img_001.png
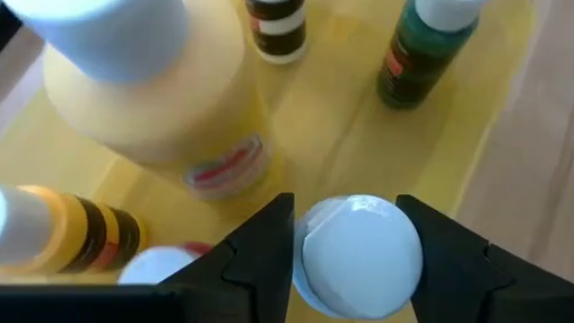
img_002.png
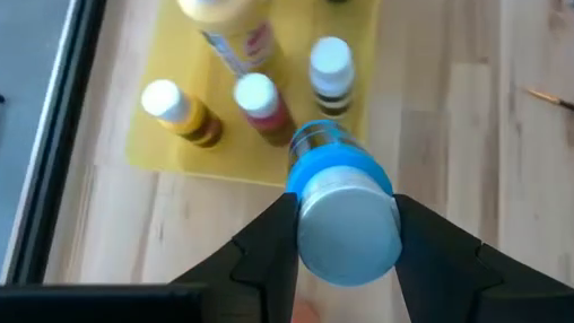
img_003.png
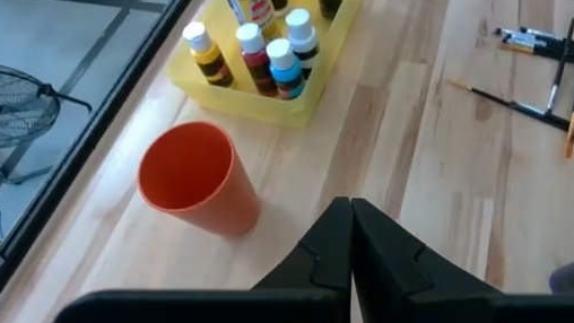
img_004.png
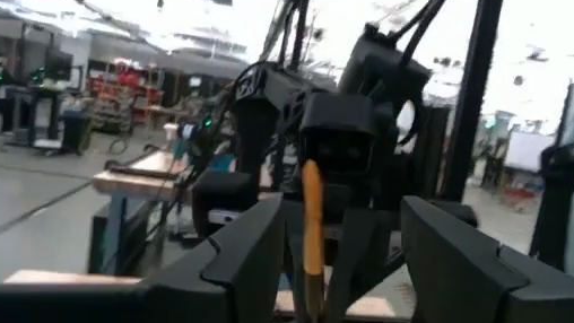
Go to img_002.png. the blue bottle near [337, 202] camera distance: 9 cm
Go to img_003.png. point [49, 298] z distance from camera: 42 cm
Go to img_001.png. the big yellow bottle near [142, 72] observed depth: 8 cm
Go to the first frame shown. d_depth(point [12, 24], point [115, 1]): 19 cm
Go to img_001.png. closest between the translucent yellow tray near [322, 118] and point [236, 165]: point [236, 165]
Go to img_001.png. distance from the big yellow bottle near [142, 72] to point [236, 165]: 5 cm
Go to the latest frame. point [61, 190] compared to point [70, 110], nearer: point [61, 190]
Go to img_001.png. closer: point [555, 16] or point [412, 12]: point [412, 12]
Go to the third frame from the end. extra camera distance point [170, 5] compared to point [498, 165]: 8 cm
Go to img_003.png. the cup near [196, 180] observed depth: 37 cm
